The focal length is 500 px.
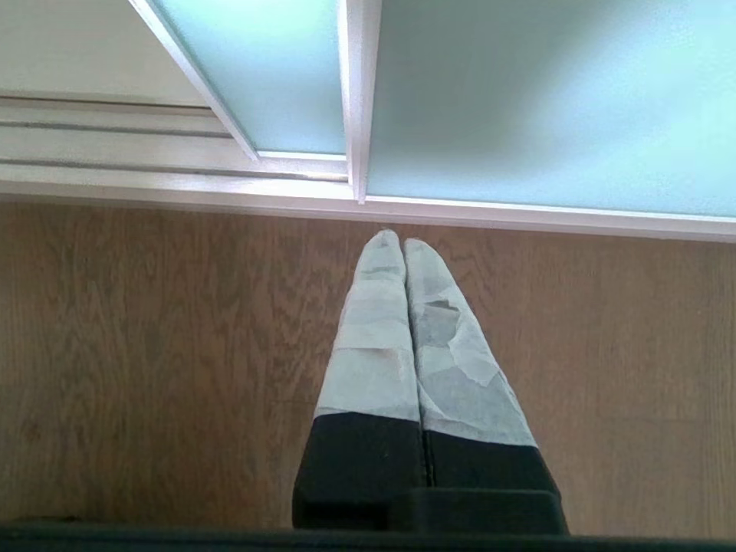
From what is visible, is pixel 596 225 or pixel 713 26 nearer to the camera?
pixel 713 26

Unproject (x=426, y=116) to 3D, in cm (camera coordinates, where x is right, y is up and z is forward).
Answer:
(3.5, 9.6, 29.8)

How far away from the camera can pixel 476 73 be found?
0.244 metres

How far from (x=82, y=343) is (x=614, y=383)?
0.625m

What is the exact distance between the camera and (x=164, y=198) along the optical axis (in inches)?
21.24

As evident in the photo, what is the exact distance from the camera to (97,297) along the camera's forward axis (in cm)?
56.4

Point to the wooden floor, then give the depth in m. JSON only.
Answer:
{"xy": [90, 369], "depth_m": 0.561}

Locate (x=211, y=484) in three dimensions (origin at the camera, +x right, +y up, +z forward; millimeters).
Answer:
(-182, -241, 562)

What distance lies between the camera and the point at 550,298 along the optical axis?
23.05 inches

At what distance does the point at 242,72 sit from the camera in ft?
1.035

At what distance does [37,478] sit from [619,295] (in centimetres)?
71.2

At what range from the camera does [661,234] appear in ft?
1.875

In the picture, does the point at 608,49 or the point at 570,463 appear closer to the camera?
the point at 608,49

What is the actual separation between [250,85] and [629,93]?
232mm

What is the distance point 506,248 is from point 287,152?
0.907 feet

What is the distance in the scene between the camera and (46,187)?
1.679ft

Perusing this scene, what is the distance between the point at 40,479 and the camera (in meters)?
0.554
